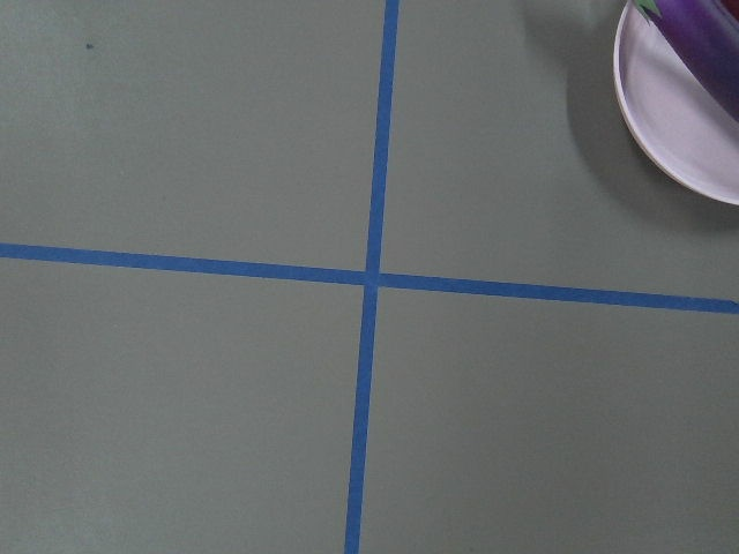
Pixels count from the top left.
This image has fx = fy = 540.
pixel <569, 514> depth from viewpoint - 37.9 centimetres
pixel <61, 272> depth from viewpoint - 37.6 centimetres
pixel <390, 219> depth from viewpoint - 38.8 centimetres
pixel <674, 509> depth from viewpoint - 38.1 centimetres
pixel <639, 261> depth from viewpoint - 39.2 centimetres
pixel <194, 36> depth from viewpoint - 39.1 centimetres
